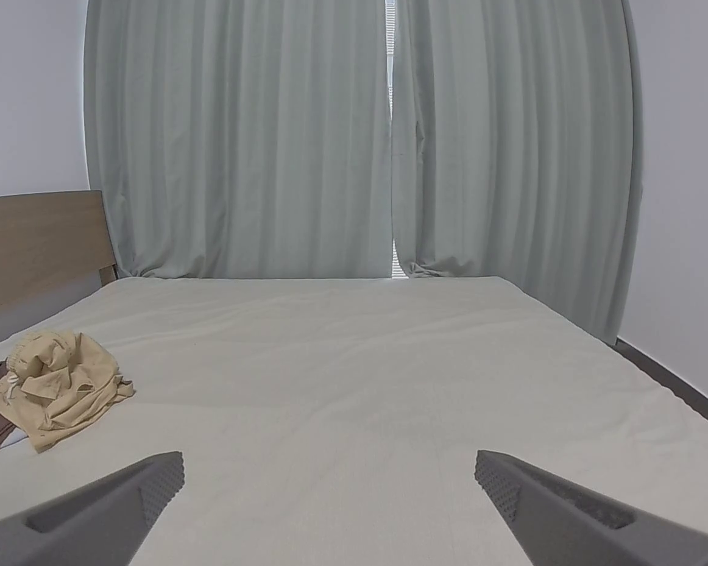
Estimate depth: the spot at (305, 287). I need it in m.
It's roughly 1.317 m from the lens.
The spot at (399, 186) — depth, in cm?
Estimated at 138.8 cm.
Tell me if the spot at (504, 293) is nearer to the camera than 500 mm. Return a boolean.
false
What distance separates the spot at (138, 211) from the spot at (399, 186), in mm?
Around 1277 mm, point to point.
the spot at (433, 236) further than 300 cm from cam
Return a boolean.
false
